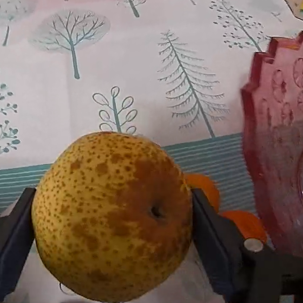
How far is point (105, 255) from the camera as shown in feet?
0.251

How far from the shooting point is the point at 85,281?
7.8 centimetres

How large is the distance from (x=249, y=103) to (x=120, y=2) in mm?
248

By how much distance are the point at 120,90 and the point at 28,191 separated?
0.163m

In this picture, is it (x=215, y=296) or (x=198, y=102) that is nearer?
(x=215, y=296)

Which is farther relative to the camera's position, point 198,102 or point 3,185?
point 198,102

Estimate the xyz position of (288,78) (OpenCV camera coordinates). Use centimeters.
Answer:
(13.3, -6.4, 22.1)

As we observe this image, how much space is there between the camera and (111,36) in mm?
281

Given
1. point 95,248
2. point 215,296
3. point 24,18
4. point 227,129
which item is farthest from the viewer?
point 24,18

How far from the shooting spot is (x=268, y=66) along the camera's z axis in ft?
0.643

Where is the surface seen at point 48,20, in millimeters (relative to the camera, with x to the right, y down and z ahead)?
(-127, -164, 287)

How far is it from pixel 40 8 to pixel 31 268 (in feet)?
1.049

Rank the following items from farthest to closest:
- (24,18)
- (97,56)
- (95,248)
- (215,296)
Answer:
(24,18) → (97,56) → (215,296) → (95,248)

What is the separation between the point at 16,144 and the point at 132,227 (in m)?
0.173

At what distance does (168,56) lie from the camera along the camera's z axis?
27.6 cm

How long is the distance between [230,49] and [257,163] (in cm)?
19.6

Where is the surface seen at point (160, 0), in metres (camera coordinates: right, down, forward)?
(0.019, -0.209, 0.327)

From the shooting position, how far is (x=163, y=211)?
94 mm

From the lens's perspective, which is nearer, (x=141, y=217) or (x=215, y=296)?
(x=141, y=217)

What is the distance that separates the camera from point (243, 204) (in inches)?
8.28

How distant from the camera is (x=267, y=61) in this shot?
0.192 metres

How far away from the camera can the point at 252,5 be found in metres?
0.352

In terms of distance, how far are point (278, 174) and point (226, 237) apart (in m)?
0.135
